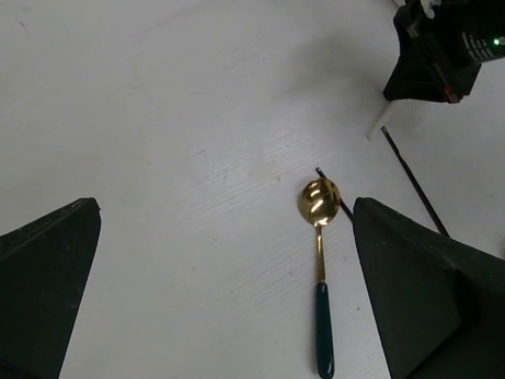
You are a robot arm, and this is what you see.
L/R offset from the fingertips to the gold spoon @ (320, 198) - right: 9 cm
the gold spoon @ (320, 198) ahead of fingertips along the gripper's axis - 16 cm
